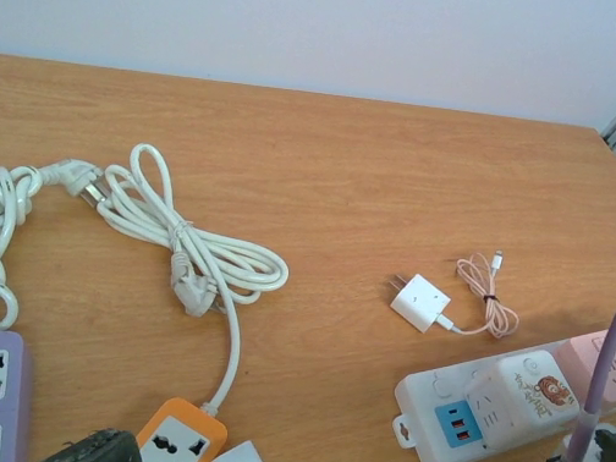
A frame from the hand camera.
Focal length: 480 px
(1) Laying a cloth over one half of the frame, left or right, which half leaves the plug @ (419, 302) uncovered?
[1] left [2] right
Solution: 1
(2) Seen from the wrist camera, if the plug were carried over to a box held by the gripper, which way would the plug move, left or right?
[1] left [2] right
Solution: 1
